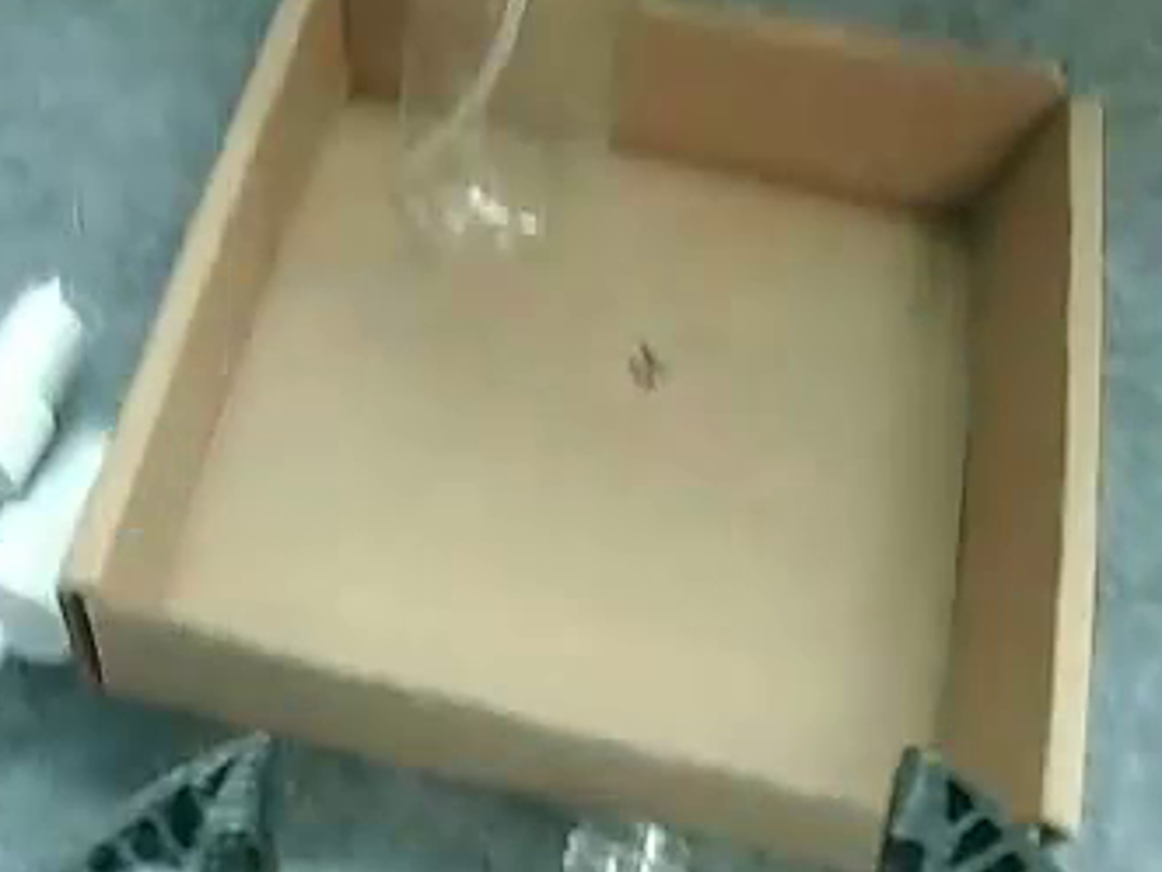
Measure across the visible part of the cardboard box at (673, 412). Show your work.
Actual size ≈ 15.4 cm
Endpoints: (164, 311), (1094, 497)
Size in pixels = √((1094 - 164)² + (497 - 311)²) = 948 px
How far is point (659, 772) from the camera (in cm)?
24.1
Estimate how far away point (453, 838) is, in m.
0.263
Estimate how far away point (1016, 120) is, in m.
0.309
